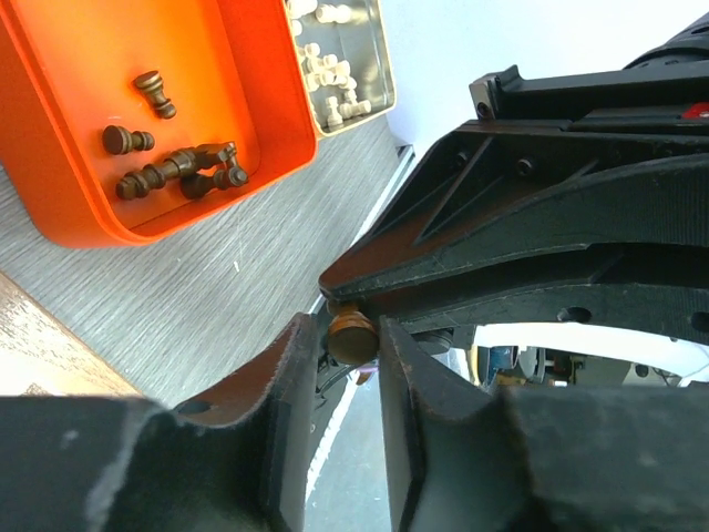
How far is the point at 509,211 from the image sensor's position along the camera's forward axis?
0.122m

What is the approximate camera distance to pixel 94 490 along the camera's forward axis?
30mm

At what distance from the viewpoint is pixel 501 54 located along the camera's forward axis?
542 millimetres

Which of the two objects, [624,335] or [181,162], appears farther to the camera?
[624,335]

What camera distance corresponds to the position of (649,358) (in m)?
0.348

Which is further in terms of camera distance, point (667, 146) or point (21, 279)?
point (21, 279)

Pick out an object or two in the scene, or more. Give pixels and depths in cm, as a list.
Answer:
- orange tray (67, 212): 19.6 cm

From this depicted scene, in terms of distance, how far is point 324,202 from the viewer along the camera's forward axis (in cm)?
44.9

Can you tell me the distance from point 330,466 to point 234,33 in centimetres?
40.6

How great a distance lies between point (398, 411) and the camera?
3.26 inches

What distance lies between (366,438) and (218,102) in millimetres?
402

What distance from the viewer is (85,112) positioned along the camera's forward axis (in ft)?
0.761

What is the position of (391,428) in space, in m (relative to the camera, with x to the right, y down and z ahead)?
(0.008, 0.035, 0.094)

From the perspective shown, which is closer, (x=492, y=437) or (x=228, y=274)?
(x=492, y=437)

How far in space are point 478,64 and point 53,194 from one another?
1.716 feet

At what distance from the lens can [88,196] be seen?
18.6 centimetres

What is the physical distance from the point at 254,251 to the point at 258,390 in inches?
11.17

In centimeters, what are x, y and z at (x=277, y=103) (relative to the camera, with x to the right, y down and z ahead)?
(-6.0, -12.6, 33.2)
